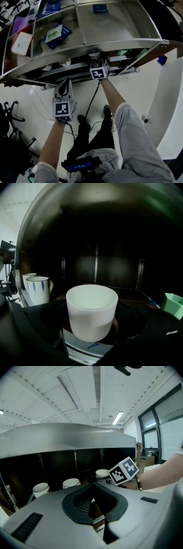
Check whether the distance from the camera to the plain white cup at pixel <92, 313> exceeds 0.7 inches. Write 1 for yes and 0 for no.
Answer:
1
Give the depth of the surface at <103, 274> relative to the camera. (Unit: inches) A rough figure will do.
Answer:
17 inches.
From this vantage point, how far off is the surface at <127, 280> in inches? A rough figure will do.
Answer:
15 inches.
